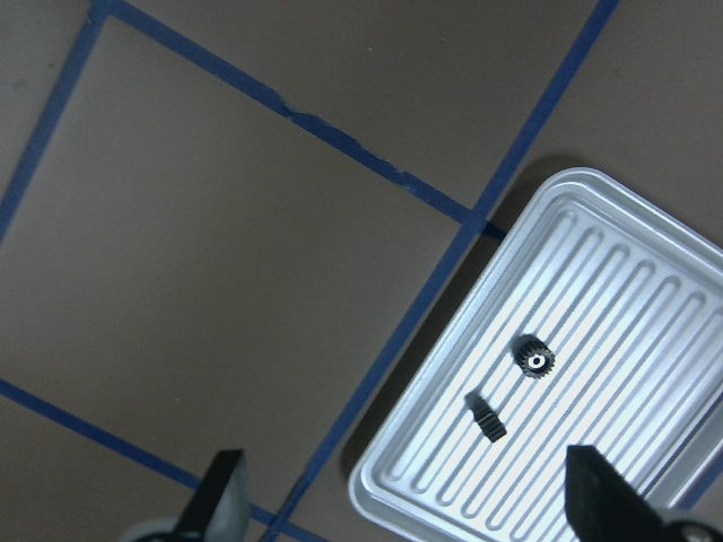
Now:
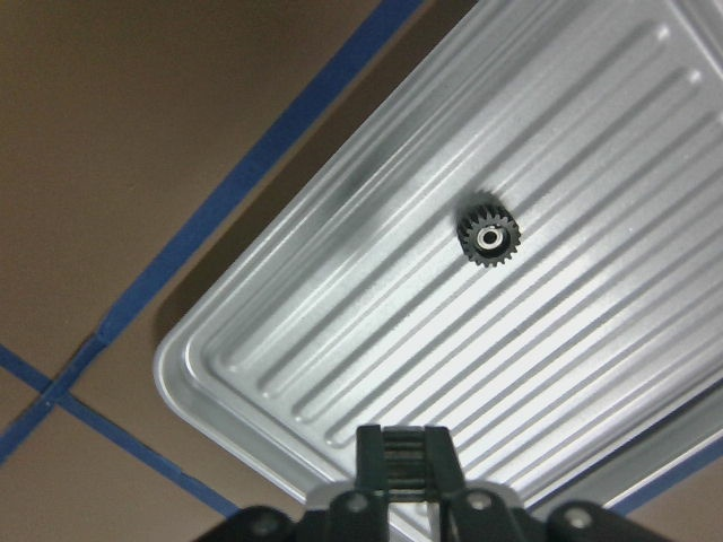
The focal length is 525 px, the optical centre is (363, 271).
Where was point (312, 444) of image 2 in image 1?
[453, 519]
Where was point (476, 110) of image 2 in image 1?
[508, 293]
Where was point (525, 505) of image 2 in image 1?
hidden
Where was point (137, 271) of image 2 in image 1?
[325, 430]
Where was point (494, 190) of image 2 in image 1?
[531, 332]
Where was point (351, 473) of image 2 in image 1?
[484, 534]
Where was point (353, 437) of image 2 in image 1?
[479, 508]
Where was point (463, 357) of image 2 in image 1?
[539, 436]
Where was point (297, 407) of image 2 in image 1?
[439, 495]
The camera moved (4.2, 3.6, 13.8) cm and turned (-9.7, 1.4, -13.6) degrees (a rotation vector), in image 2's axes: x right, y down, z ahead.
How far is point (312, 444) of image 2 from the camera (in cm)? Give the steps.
Match in image 1: (453, 519)
Lens distortion: small
Without the rotation = (453, 519) rotated by (9.7, -1.4, 13.6) degrees = (388, 429)
Shift in x = 388 − 312 = 76 px
Pixels from centre = 388 − 363 = 25 px
Depth = (focal length × move right − pixels from centre × move ahead) / shift = (525 × 4.2 − 25 × 13.8) / 76 = (2205 − 345) / 76 = 1860 / 76 = 24.5 cm
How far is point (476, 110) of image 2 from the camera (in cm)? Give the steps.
Match in image 1: (508, 293)
Lens distortion: small
Without the rotation = (508, 293) rotated by (9.7, -1.4, 13.6) degrees = (496, 237)
Shift in y = 237 − 110 = 127 px
Pixels from centre = 237 − 271 = -34 px
Depth = (focal length × move down − pixels from centre × move ahead) / shift = (525 × 3.6 − (-34) × 13.8) / 127 = (1890 − (-469.2)) / 127 = 2359.2 / 127 = 18.6 cm
